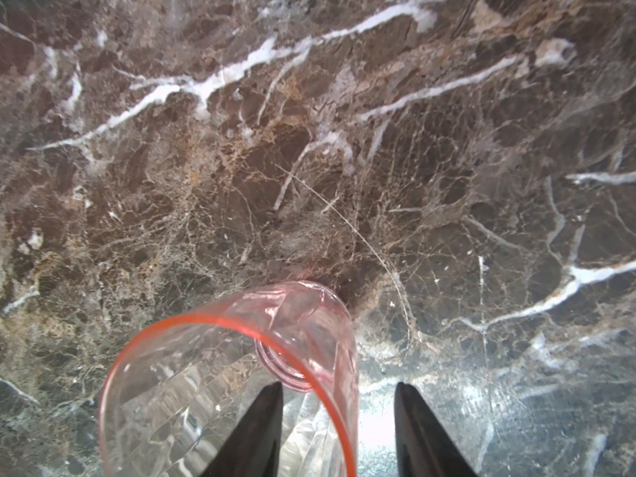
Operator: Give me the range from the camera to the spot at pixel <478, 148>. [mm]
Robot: 135 millimeters
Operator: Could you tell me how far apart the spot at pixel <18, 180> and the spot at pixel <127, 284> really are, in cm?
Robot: 11.3 centimeters
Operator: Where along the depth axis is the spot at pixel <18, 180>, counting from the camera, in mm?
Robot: 217 millimeters
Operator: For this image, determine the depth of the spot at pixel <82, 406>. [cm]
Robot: 22.0 centimeters
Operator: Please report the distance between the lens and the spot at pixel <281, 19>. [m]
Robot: 0.157 meters
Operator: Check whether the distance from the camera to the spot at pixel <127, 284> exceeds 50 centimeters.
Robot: nope
